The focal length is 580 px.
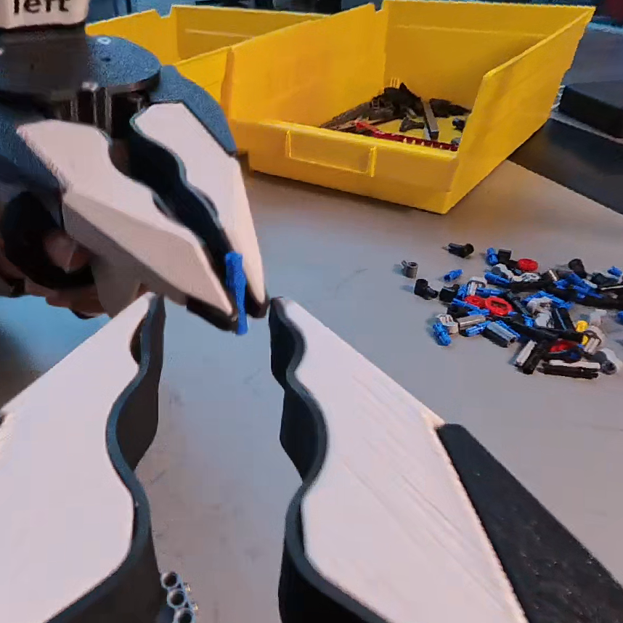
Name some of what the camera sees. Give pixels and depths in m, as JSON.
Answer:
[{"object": "blue pin", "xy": [234, 284], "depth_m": 0.166}]

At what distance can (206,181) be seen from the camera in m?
0.19

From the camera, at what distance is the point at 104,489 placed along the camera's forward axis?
0.08 meters

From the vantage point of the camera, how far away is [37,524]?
7.0 centimetres

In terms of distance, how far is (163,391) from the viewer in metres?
0.30

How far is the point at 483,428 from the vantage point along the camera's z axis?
0.941 ft

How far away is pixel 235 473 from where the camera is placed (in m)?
0.25

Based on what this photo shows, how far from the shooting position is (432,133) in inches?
23.97
